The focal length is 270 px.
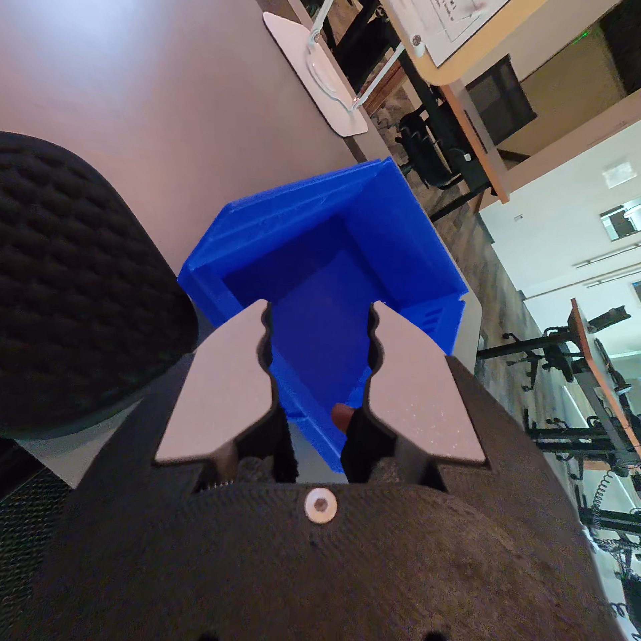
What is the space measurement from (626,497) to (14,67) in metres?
5.563

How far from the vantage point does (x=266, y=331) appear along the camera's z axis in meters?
0.103

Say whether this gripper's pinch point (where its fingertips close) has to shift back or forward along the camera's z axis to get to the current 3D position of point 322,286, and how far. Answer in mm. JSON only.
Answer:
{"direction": "forward", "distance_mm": 191}

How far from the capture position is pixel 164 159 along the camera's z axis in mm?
249

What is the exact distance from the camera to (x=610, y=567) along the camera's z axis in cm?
294.6

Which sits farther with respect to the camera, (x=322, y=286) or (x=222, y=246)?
(x=322, y=286)

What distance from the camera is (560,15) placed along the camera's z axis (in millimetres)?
4316

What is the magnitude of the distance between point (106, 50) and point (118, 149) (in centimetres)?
10.8

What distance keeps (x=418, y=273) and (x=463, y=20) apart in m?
0.361

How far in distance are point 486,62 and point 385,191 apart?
689.1cm

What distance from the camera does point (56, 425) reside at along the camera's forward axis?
14.2cm

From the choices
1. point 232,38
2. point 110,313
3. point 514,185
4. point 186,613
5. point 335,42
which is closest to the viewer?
point 186,613

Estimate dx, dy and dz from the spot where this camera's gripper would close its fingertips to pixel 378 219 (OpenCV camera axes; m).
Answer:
(0.085, -0.136, 0.241)

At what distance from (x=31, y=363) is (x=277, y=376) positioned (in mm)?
133

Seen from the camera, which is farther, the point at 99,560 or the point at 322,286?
the point at 322,286

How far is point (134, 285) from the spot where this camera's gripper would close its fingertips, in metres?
0.132

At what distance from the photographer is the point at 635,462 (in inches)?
74.98

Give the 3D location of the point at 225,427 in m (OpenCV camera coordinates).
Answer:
(-0.024, 0.027, 0.068)

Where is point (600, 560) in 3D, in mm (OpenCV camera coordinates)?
(2956, 2530, 2837)

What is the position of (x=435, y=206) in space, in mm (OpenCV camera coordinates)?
(1307, -1296, 3056)

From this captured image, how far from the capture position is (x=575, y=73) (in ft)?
14.943

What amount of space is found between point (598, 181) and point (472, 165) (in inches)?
130.16

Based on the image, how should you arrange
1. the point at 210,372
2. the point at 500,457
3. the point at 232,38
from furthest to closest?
the point at 232,38 > the point at 210,372 > the point at 500,457

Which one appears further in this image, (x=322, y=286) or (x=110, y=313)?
(x=322, y=286)

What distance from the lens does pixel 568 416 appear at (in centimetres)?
388.7

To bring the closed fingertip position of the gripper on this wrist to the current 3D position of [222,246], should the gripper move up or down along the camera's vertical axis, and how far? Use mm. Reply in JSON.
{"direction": "up", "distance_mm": 44}

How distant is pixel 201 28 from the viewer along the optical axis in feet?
1.108
